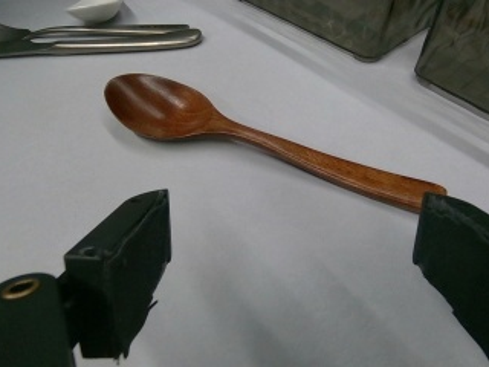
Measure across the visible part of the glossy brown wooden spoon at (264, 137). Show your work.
Real span ≈ 17.7 cm
Opposite edges: (106, 93), (444, 188)
Span in the image = √((444 - 106)² + (188 - 93)²) = 351 px
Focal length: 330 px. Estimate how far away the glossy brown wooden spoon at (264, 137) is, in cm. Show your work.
Distance from the camera = focal length · real span / span in the image = 330 · 17.7 / 351 = 16.6 cm
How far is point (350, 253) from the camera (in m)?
0.137
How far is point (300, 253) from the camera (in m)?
0.138
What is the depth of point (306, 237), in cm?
14.2
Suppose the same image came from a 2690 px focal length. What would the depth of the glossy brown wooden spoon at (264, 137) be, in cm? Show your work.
Distance from the camera = focal length · real span / span in the image = 2690 · 17.7 / 351 = 135.6 cm
